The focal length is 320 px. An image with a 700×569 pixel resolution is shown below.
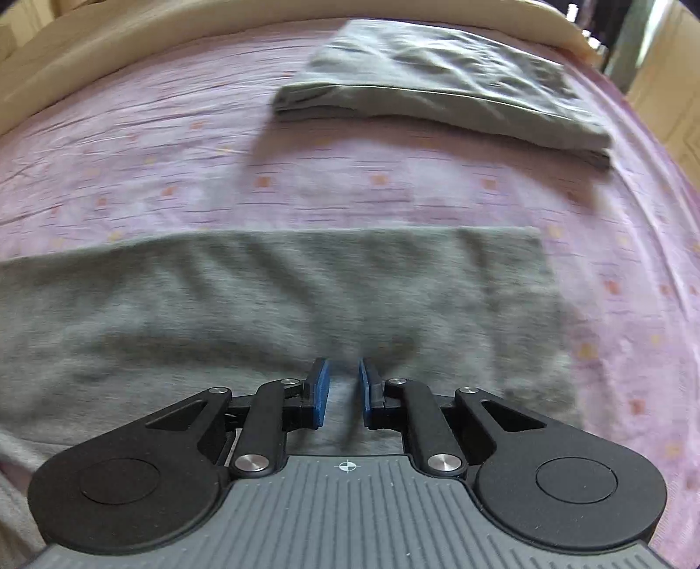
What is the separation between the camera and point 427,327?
0.172 meters

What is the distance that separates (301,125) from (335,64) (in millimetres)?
81

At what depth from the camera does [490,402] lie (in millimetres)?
81

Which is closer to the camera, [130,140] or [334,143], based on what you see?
[334,143]

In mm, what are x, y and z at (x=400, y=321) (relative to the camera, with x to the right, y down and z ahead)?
(29, 16, 174)

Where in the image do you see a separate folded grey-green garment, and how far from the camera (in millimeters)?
(442,91), 227 millimeters

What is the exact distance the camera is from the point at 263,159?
0.778ft

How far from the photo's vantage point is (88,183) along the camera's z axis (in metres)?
0.246

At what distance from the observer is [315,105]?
9.88 inches

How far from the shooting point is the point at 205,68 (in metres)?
0.330

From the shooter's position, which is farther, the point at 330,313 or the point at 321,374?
the point at 330,313

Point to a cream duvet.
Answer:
(131, 47)

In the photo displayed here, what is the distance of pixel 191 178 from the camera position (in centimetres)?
23.3

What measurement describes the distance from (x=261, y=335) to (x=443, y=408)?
11.4 centimetres

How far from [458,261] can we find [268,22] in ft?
1.551

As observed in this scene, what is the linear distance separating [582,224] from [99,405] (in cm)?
37.2

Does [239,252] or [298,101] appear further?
[298,101]

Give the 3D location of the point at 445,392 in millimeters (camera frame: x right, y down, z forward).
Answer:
(51, 52, 156)

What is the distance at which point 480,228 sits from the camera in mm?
202
